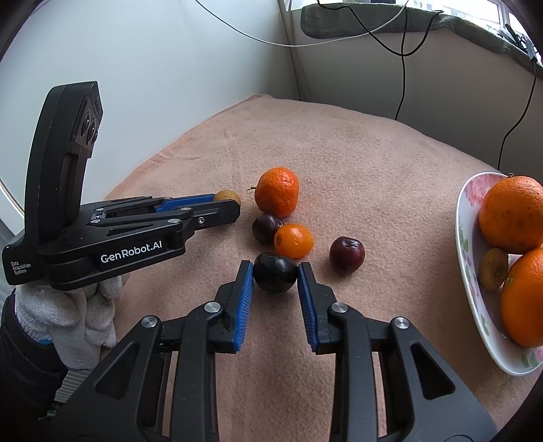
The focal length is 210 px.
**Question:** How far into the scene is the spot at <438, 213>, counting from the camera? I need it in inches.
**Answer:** 5.4 in

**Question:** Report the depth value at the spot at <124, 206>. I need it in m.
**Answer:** 0.133 m

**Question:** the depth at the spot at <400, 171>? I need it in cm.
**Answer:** 17.7 cm

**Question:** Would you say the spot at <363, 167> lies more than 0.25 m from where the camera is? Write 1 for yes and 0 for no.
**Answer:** 0

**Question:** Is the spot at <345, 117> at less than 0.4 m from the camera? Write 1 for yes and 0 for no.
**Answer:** 1

